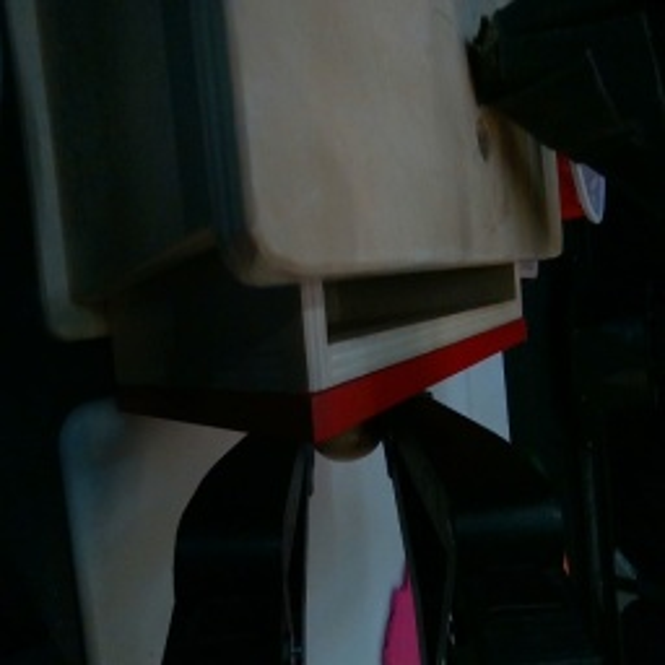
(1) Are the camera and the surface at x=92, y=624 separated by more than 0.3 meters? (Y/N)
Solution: N
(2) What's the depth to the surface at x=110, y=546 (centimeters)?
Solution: approx. 11.8 centimeters
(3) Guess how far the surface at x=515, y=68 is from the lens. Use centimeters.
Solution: approx. 10.3 centimeters
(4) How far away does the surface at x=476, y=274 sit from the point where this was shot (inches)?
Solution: approx. 5.5 inches
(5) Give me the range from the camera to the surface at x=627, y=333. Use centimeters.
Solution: approx. 45.2 centimeters
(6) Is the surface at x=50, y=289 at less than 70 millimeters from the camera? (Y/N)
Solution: N
